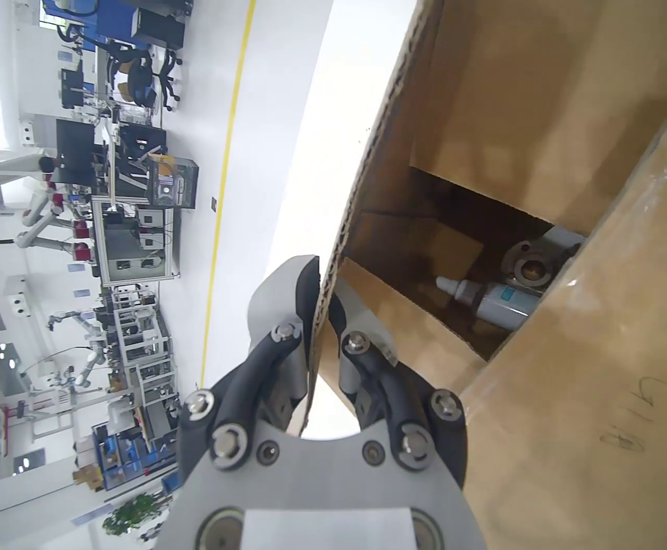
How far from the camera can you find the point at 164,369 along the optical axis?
439.4 cm

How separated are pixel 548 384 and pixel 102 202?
3.406 m

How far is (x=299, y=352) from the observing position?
0.092 meters

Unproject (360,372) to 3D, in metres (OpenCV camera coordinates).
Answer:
(0.012, 0.033, 0.086)

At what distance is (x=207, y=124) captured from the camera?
219.0cm

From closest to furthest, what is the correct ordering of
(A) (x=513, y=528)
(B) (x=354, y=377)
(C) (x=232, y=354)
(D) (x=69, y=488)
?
1. (B) (x=354, y=377)
2. (A) (x=513, y=528)
3. (C) (x=232, y=354)
4. (D) (x=69, y=488)

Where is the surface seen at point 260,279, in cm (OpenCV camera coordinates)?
(-46.8, 2.3, 182.4)

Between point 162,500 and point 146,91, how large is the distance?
293.17 inches

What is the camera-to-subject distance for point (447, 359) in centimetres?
14.9

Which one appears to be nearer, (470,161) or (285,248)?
(470,161)

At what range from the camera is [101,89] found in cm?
353.0

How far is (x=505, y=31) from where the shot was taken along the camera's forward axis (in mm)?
116

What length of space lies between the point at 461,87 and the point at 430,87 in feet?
0.070

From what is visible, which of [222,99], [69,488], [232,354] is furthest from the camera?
[69,488]

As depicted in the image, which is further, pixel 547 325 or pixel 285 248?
pixel 285 248

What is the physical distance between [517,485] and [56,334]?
6398 millimetres

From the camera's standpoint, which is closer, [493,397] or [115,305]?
[493,397]

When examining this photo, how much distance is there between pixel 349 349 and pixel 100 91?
18.889ft

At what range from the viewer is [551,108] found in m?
0.115

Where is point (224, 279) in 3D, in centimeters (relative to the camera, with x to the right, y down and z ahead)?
(-92.0, 2.9, 228.4)

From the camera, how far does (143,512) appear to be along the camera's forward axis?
15.118ft

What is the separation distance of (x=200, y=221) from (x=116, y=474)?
540.9 cm

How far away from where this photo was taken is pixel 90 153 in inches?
95.24
